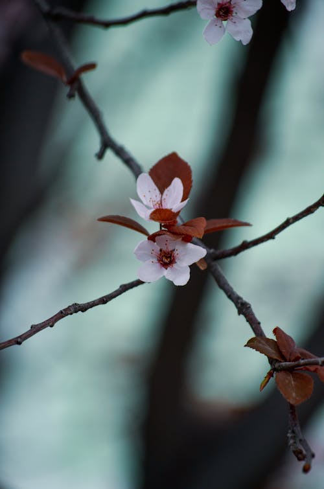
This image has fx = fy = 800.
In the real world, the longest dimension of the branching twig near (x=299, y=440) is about 23 mm.
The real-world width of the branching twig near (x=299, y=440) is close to 5 mm.
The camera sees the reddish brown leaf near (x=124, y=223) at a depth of 284 mm.
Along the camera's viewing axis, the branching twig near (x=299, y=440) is 250 mm out.
